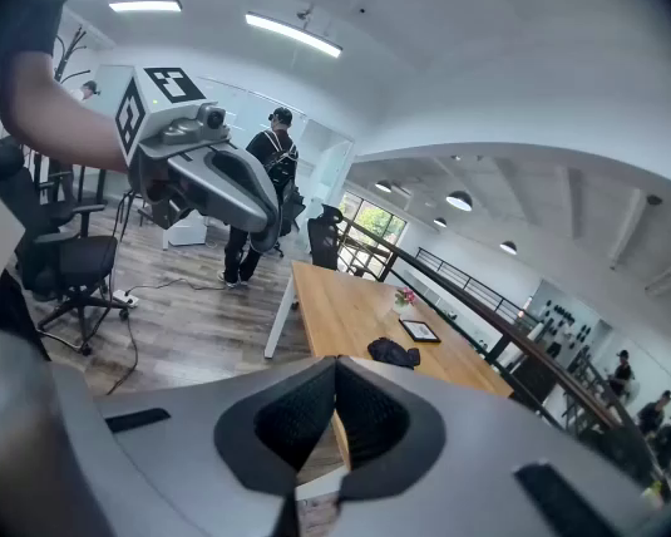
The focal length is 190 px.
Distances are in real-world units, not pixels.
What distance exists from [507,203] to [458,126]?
3.899 meters

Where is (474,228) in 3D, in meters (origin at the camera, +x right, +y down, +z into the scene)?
(4.433, -1.246, 5.147)

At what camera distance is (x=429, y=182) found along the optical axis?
16.517ft

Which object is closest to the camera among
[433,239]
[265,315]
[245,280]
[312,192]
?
[265,315]

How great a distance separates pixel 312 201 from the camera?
11.886 ft

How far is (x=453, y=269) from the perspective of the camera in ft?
19.586

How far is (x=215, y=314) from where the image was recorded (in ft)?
4.551

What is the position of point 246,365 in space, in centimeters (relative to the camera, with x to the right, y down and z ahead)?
(-59.8, 65.6, 112.3)

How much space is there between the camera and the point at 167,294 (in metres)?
1.279

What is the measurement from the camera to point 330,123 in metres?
2.815

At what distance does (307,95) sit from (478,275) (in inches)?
252.83

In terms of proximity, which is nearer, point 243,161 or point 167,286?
point 243,161

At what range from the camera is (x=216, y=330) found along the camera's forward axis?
125.2 cm

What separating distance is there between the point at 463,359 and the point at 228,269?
1.999 metres

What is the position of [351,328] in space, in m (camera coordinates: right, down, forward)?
(0.061, 0.225, 0.692)

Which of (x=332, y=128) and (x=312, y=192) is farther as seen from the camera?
(x=312, y=192)

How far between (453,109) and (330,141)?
7.763 feet

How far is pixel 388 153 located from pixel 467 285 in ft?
16.772

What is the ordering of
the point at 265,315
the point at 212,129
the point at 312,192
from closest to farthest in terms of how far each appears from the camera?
the point at 212,129
the point at 265,315
the point at 312,192

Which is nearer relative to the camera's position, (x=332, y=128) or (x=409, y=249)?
(x=332, y=128)

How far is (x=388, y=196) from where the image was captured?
582.8 cm

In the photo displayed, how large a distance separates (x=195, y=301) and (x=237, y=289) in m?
0.485

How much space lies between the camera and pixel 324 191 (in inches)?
143.05
